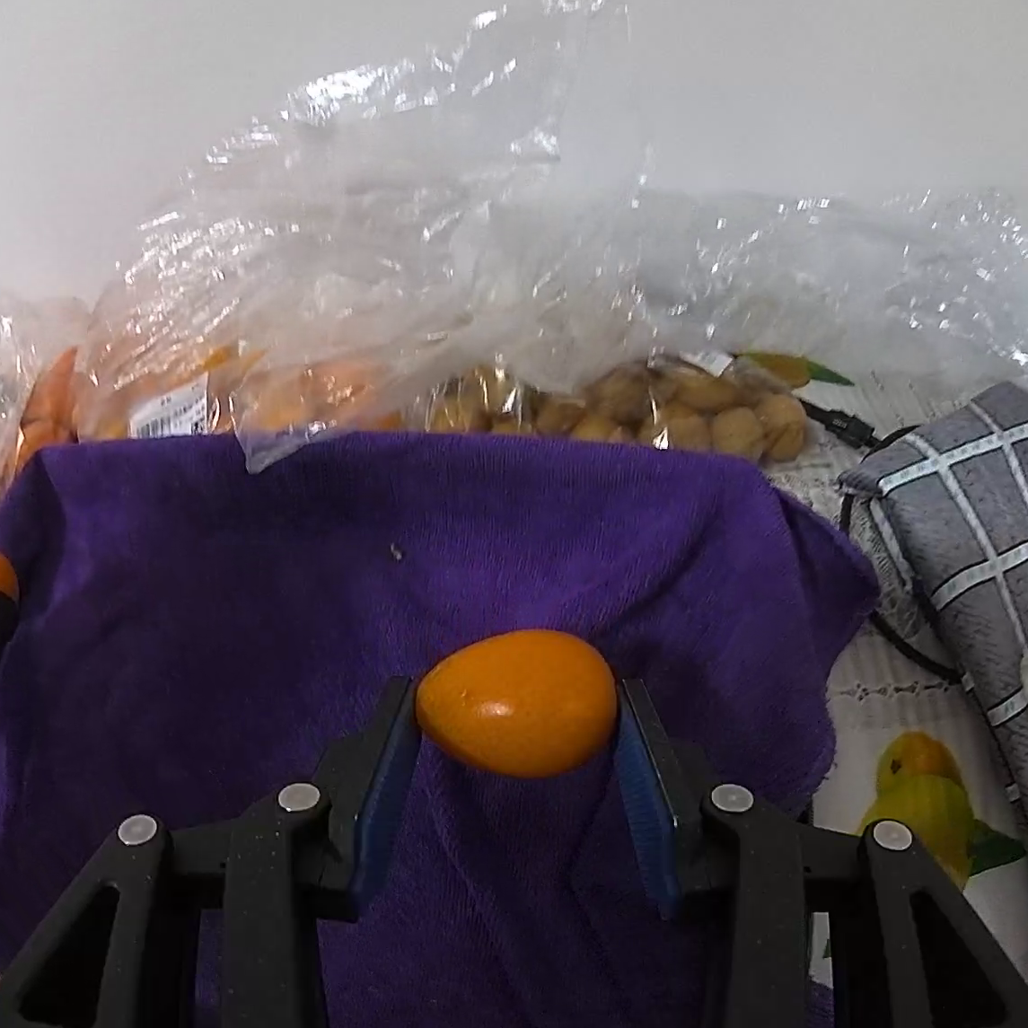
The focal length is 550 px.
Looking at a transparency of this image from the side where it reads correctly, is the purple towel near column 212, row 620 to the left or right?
left
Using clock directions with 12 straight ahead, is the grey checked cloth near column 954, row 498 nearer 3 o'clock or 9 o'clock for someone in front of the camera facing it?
9 o'clock
